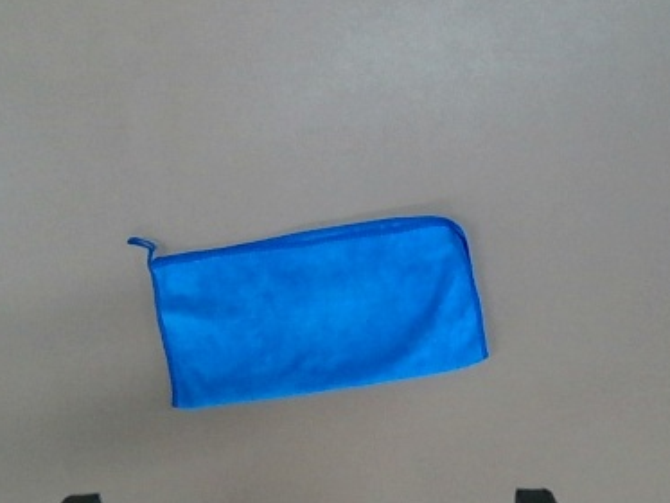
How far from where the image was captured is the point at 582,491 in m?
0.664

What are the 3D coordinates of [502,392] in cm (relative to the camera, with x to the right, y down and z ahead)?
(15.8, 13.3, 65.2)

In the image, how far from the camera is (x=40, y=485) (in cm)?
67.6

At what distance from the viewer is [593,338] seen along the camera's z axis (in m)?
0.642

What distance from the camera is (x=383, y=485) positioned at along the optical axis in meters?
0.668

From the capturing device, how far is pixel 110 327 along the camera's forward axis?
25.71 inches

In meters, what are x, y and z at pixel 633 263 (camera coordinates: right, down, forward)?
(0.275, 0.011, 0.630)

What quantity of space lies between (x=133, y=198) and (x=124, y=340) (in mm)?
133

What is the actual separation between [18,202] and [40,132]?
6.7 cm

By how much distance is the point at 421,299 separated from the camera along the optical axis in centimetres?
63.6

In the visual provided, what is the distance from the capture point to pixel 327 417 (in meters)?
0.660

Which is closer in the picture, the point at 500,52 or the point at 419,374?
the point at 500,52

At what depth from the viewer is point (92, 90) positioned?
2.036ft

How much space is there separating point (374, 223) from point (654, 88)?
0.277 meters

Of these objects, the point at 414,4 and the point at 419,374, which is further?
the point at 419,374

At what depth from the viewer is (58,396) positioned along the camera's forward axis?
0.664m

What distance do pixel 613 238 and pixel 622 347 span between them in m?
0.105

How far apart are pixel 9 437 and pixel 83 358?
4.28 inches

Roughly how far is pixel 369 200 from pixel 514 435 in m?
0.264

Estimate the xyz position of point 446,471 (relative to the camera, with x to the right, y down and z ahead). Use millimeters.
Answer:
(107, 212, 665)
